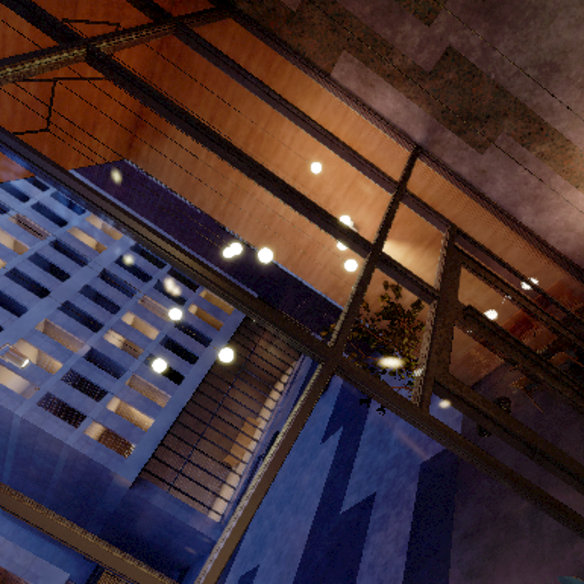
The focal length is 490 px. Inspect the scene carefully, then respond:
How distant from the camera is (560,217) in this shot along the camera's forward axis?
349 inches

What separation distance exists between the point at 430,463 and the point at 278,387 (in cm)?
3059

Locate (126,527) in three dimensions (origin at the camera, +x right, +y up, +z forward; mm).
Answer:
(-10421, -14948, 29722)

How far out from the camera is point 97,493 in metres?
28.2

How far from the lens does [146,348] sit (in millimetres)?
32215

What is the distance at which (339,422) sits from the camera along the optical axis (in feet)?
67.9

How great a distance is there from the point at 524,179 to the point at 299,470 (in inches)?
659

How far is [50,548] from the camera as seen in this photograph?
43.3 meters

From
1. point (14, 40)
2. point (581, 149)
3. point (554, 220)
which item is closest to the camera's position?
point (14, 40)

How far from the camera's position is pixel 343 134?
370 inches

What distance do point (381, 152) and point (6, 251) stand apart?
3036cm

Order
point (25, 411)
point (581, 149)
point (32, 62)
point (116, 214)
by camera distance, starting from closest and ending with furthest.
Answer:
1. point (116, 214)
2. point (32, 62)
3. point (581, 149)
4. point (25, 411)

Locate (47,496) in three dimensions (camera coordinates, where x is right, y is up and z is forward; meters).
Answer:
(-15.80, -13.39, 30.86)

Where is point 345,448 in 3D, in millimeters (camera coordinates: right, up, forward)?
(2042, -6030, 17989)

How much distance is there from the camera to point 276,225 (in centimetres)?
1094

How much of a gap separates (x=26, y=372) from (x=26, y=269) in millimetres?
7726

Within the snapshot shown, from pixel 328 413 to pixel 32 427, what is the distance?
631 inches

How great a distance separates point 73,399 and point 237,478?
12.1 metres

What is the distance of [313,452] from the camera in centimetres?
2131

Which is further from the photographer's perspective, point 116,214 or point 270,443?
point 270,443

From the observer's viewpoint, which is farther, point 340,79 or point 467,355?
point 467,355

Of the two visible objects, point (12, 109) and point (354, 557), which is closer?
point (12, 109)

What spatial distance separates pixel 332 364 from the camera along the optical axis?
14.1ft
